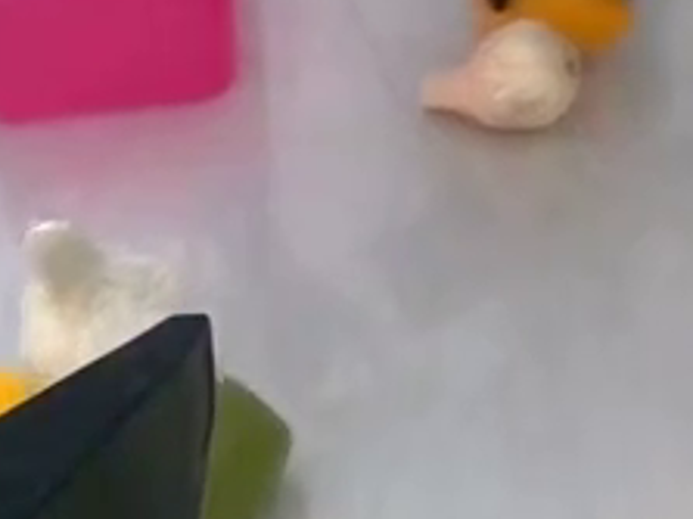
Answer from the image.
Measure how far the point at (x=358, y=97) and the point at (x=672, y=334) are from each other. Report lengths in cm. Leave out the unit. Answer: 16.6
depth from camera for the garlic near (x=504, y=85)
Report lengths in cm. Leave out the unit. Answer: 37.2
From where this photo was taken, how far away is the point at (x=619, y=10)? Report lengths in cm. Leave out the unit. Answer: 40.1
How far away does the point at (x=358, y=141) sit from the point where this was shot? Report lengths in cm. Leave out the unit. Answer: 39.9
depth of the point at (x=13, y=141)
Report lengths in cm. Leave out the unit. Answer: 41.6
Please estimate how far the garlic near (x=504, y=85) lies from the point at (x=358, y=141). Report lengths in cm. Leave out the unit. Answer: 6.3
